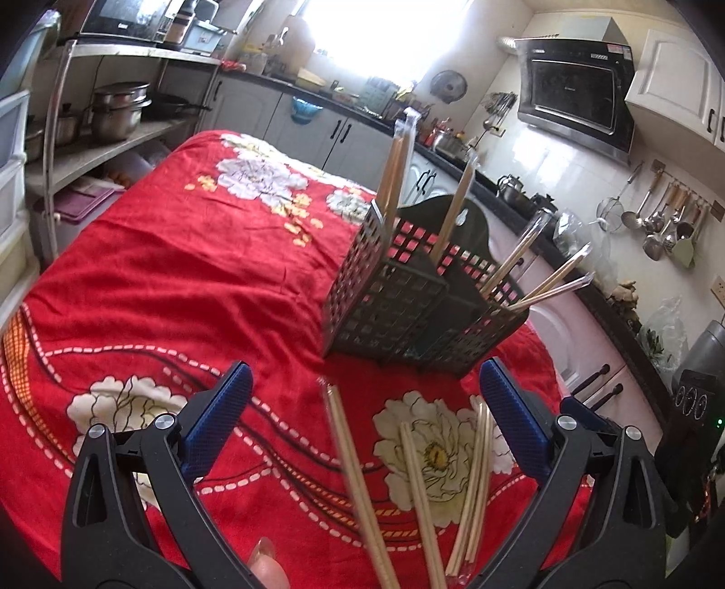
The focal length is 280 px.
What's the camera's distance to the point at (462, 461)? Report lengths in metres.

Approx. 0.207 m.

What's the distance from my viewpoint to the point at (142, 159)? Report lengths in metres.

Approx. 0.810 m.

Which is closer: the point at (432, 262), the point at (514, 388)?

The point at (514, 388).

